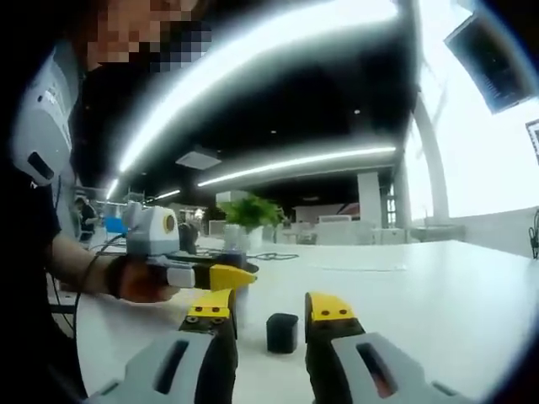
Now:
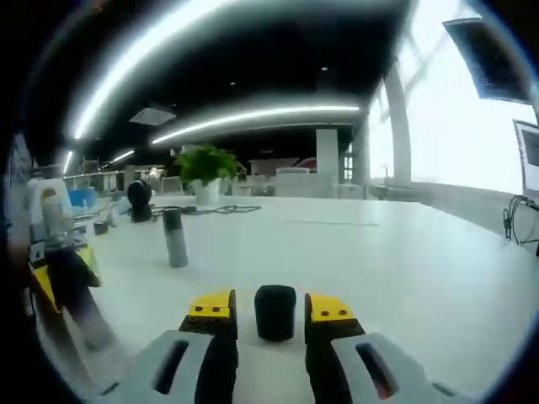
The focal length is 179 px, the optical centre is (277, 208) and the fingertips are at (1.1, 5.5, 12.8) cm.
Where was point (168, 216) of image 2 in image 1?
[211, 257]
